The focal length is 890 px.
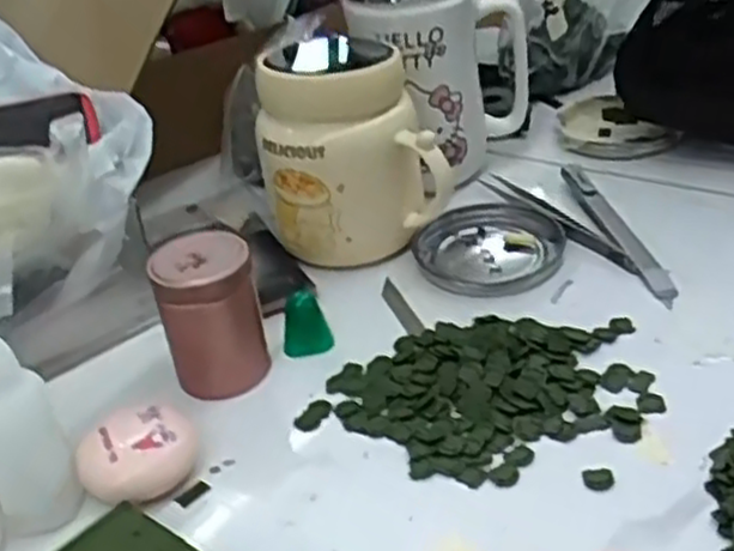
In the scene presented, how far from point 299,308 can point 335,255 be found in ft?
0.206

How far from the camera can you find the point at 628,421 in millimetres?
366

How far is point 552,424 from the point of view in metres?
0.371

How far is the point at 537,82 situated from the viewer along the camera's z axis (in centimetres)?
64.0

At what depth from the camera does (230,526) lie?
0.351m

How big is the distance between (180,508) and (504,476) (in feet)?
0.426

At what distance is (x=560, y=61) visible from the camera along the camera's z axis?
626mm

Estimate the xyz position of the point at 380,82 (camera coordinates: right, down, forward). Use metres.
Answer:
(0.007, -0.096, 0.443)

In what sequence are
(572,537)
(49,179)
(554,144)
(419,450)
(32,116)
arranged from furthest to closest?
(554,144) > (32,116) > (49,179) > (419,450) > (572,537)

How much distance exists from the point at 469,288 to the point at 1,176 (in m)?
0.229

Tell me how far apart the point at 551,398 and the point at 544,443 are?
0.024 meters

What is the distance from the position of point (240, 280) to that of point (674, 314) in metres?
0.207

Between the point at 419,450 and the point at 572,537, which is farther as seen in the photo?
the point at 419,450

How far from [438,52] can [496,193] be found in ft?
0.296

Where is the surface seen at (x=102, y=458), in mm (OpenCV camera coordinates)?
(-105, 73, 354)

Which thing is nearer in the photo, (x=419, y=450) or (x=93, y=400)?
(x=419, y=450)

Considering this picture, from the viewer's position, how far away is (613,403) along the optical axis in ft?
1.234

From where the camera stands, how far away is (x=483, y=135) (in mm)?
568

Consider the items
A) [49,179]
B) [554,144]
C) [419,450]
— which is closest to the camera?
[419,450]

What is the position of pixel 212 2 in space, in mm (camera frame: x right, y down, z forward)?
(-106, -187, 612)

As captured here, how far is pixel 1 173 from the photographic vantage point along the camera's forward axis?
1.270ft

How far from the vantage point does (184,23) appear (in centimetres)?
62.4

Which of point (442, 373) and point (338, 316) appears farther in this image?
point (338, 316)
